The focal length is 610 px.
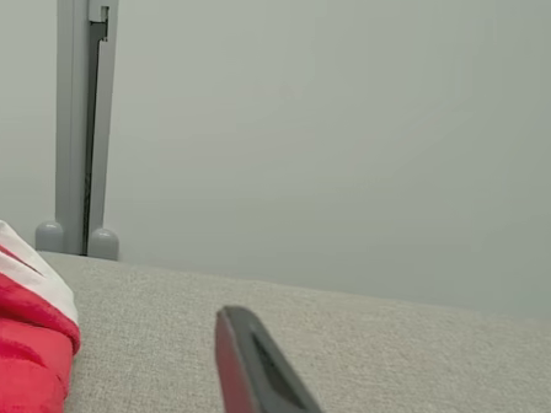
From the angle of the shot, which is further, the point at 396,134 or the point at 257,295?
the point at 396,134

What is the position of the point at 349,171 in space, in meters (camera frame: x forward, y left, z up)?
(0.744, -0.076, 0.037)

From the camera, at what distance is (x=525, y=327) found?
46.8 cm

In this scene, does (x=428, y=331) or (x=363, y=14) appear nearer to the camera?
(x=428, y=331)

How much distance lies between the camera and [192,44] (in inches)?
26.31

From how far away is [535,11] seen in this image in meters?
0.69

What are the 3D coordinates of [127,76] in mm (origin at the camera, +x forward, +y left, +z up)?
(675, 163, 146)

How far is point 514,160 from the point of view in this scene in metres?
0.75

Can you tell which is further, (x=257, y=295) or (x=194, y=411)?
(x=257, y=295)

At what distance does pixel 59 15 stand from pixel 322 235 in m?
0.40

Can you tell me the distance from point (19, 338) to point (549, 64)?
2.061 ft

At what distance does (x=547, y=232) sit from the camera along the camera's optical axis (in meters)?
0.79

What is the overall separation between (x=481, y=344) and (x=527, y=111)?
1.248ft

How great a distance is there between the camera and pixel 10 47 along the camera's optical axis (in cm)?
64.7

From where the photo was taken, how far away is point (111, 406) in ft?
0.89

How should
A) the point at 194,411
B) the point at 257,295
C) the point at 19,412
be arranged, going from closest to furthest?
the point at 19,412 → the point at 194,411 → the point at 257,295

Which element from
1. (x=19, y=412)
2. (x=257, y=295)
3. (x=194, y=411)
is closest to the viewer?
(x=19, y=412)

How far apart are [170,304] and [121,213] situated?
0.39m

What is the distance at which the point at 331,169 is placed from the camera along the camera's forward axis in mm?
740

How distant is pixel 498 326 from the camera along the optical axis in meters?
0.46

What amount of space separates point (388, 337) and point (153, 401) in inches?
6.72

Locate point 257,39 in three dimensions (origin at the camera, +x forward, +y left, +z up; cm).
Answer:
(67.3, 2.1, 17.5)

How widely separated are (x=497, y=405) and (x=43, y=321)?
23.6 cm
